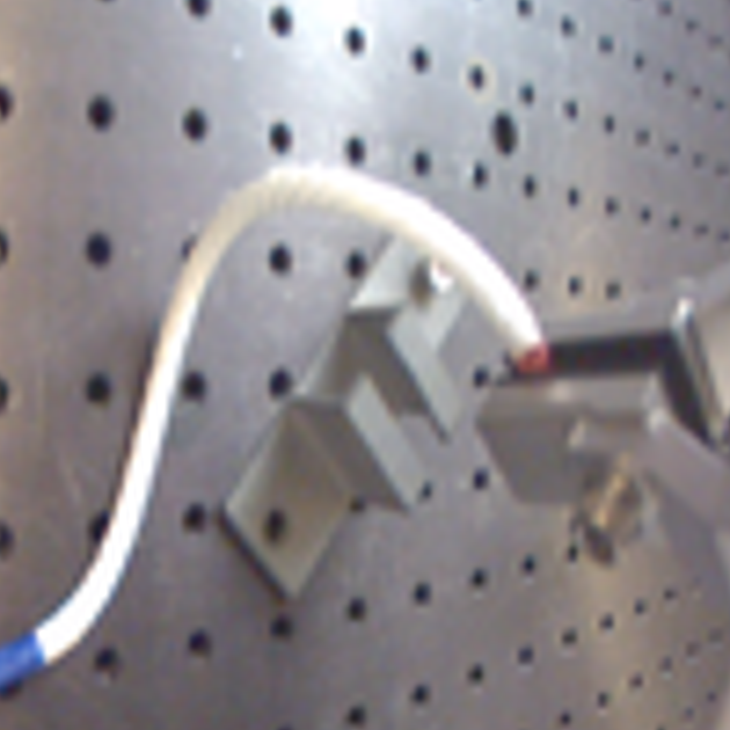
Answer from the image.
(1) Estimate the camera's range to the spot at (478, 616). Measure in m.
Solution: 0.243
(2) Estimate the camera's range to the fixture brackets at pixel (368, 412). Measure in m.
Solution: 0.180
(3) Estimate the camera's range to the spot at (91, 412). Measure in m.
Solution: 0.168
(4) Estimate the camera's range to the spot at (62, 375). Measure in m.
Solution: 0.163
(5) Estimate the camera's range to the spot at (10, 536). Measure in m.
Solution: 0.159
(6) Estimate the camera's range to the spot at (76, 667). Measure in m.
Solution: 0.165
(7) Measure the straight-line distance from the spot at (62, 375) to the fixture brackets at pixel (368, 412). Measure in m.
Solution: 0.071
(8) How far away does the spot at (193, 69) sit from the point where this was shot, in m?
Solution: 0.182
